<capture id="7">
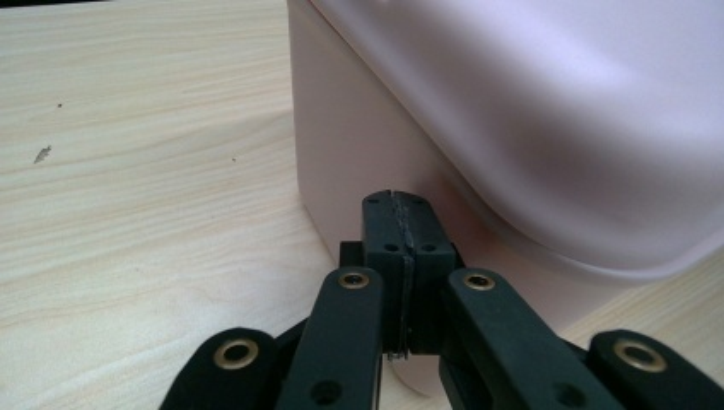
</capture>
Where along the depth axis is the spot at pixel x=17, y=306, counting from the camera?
That's 6.8 inches.
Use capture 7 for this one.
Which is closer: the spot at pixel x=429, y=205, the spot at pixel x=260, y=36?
The spot at pixel x=429, y=205 is closest.
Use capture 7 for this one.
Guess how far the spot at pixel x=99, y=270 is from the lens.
Roughly 7.4 inches.
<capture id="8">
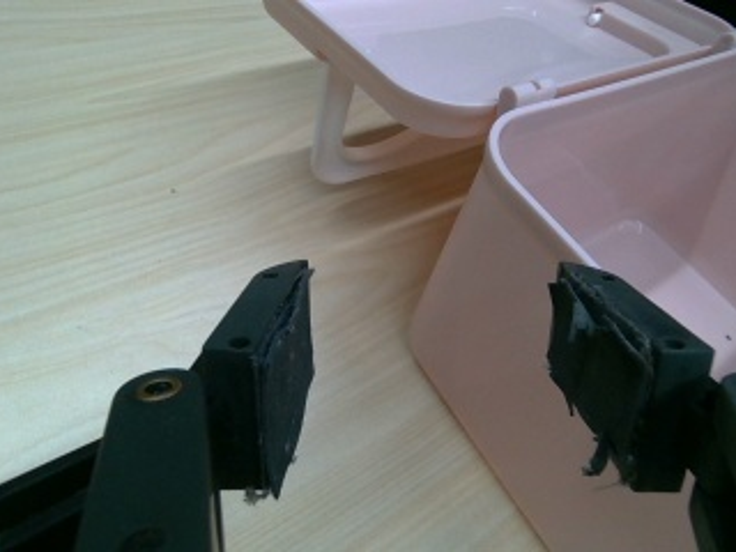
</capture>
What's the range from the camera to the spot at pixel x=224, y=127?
Maybe 12.4 inches.
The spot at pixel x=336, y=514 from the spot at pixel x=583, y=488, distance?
I'd say 3.8 inches.
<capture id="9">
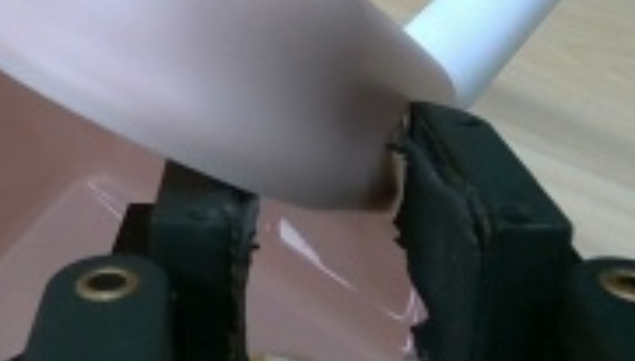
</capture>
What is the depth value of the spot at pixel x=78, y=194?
It's 15.0 inches away.
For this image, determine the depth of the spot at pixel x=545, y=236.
Its depth is about 2.9 inches.
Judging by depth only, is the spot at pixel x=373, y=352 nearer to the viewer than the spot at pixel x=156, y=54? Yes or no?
no
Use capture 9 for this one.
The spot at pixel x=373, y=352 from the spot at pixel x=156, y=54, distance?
Just about 10.7 inches.
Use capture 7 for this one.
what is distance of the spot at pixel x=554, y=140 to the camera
The spot at pixel x=554, y=140 sits about 2.7 inches away.
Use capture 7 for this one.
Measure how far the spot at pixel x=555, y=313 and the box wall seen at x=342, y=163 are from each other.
I'd say 4.0 inches.
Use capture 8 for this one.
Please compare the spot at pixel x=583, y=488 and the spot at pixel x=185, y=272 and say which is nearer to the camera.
The closer one is the spot at pixel x=583, y=488.
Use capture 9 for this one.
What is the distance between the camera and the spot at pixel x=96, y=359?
That's 2.4 inches.
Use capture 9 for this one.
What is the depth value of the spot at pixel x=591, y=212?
The camera is 14.0 inches from the spot at pixel x=591, y=212.
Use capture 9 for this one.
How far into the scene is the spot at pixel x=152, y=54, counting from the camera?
It's about 3.0 inches away.
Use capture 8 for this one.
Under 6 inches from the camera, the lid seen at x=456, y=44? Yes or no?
no
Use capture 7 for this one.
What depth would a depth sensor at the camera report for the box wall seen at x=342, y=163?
About 6.4 inches.
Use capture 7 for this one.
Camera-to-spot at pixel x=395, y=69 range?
Roughly 3.5 inches from the viewpoint.
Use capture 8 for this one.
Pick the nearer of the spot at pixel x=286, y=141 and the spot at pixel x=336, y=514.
The closer one is the spot at pixel x=336, y=514.
